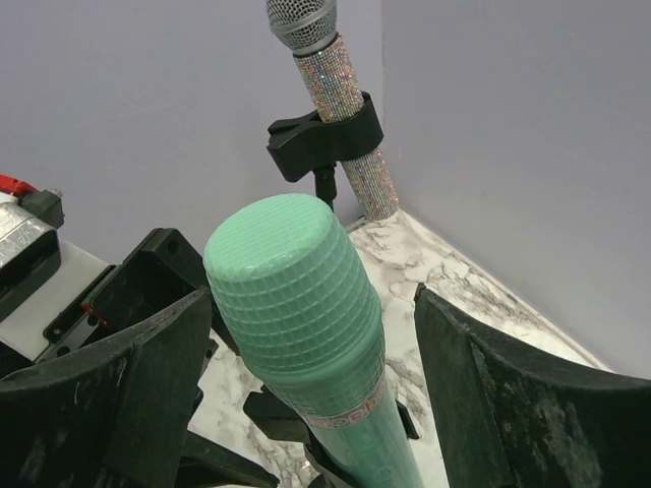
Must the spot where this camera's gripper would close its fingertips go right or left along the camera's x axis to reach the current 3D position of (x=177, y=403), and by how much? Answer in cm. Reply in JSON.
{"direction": "left", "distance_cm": 3.7}

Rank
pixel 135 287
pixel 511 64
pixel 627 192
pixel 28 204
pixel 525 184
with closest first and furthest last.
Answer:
pixel 28 204 < pixel 135 287 < pixel 627 192 < pixel 511 64 < pixel 525 184

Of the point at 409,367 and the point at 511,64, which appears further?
the point at 409,367

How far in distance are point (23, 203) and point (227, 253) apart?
0.135m

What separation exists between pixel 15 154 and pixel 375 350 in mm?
460

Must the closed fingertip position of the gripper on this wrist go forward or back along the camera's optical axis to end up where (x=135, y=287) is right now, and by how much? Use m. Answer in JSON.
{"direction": "forward", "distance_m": 0.060}

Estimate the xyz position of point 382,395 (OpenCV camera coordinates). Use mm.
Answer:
(18, 51, 134)

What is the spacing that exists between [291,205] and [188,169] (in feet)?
1.503

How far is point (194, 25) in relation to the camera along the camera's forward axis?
433mm

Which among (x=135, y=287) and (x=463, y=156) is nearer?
(x=135, y=287)

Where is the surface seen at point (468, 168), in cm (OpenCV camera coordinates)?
(19.7, -11.0, 56.1)

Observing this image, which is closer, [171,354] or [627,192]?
[171,354]

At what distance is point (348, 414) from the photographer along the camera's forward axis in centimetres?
12.5

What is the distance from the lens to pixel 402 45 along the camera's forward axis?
55.7 cm

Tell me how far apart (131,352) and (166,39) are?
17.20 inches

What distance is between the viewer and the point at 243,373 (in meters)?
0.543

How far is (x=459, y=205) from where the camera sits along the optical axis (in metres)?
0.613

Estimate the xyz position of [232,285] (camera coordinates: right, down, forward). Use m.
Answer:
(-0.023, 0.009, 0.095)

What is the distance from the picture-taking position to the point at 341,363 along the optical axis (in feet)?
0.351

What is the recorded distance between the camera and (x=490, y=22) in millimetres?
428

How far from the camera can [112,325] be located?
197 millimetres

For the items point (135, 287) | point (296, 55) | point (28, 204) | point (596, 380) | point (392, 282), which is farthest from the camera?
point (392, 282)

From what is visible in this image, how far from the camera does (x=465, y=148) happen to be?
21.54 inches

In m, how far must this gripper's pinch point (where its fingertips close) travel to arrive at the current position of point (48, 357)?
0.134

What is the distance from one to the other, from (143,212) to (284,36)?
33.3 cm

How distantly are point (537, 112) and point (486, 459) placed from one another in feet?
1.450

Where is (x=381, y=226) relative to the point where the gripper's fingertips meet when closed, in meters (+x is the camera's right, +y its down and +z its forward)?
(0.102, -0.055, 0.563)
